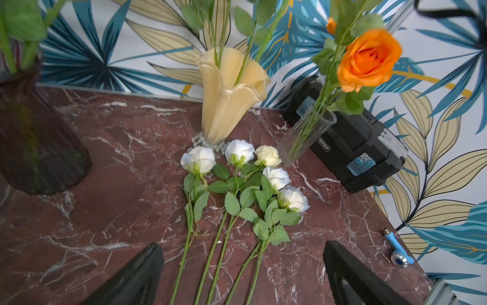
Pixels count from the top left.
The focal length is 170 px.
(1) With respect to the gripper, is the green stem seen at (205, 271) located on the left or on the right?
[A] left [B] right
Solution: A
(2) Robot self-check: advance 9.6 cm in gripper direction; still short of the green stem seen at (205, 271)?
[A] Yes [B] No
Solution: A
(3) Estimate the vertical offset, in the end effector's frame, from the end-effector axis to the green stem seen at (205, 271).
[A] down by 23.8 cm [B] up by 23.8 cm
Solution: A
